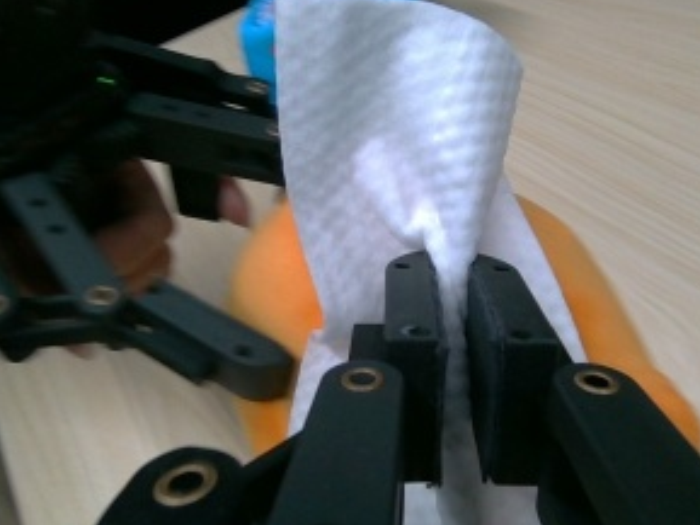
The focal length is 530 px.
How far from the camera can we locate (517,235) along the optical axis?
128 mm

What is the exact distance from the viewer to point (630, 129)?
12.00 inches

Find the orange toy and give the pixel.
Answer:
(594, 293)

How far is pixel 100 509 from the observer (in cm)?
21.9

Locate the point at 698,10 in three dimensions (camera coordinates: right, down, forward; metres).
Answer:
(0.268, -0.194, 0.379)

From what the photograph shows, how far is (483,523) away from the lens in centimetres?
8.1

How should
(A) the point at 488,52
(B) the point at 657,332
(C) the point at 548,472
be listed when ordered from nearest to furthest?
(C) the point at 548,472 < (A) the point at 488,52 < (B) the point at 657,332

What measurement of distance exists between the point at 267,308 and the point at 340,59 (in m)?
0.067

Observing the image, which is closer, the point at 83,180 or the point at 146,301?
the point at 146,301

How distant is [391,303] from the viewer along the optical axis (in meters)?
0.084

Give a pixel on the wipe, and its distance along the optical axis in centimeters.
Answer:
(398, 148), 11.1 centimeters

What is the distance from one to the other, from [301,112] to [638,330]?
0.185m

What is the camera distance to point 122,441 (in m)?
0.237

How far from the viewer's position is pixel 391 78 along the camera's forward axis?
10.8 centimetres

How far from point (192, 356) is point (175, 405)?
0.426ft

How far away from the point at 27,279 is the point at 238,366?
3.06 inches

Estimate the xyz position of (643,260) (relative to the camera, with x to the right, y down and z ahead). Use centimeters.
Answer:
(14.1, -0.1, 24.2)

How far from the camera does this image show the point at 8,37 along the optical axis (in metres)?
0.141

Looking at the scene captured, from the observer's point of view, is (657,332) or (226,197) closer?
(226,197)
